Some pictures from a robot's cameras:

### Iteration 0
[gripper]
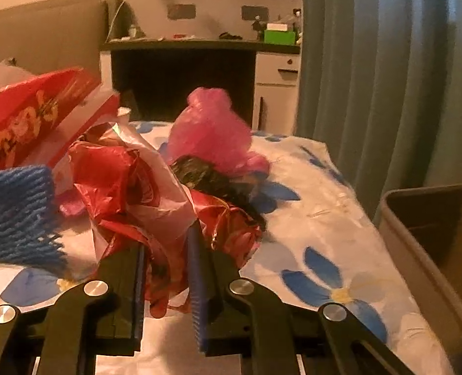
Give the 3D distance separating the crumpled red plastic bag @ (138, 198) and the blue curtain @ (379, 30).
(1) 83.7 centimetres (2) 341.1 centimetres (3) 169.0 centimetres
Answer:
1
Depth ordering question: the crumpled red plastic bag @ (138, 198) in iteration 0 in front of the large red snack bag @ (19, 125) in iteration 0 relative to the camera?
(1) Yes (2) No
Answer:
1
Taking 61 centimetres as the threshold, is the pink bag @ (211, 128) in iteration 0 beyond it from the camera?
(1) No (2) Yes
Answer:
1

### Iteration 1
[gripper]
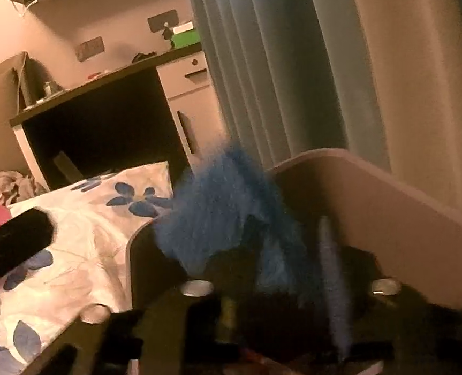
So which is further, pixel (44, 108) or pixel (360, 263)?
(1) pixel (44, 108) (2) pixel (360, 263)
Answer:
1
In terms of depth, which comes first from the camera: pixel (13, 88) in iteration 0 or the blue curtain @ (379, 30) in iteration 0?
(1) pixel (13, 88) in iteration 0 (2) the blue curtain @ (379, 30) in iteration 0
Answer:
1
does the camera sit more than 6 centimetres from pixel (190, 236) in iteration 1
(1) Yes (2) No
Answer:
1
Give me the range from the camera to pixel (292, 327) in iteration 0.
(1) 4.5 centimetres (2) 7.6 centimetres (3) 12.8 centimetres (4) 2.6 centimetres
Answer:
2
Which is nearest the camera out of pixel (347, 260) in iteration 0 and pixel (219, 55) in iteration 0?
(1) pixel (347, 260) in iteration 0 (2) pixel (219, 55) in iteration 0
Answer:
1
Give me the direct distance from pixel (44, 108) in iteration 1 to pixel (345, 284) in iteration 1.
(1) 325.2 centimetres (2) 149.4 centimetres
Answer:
2
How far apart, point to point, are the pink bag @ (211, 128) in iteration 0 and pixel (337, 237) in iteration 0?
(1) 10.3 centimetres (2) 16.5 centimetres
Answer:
2
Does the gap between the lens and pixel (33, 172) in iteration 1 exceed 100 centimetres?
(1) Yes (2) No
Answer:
1
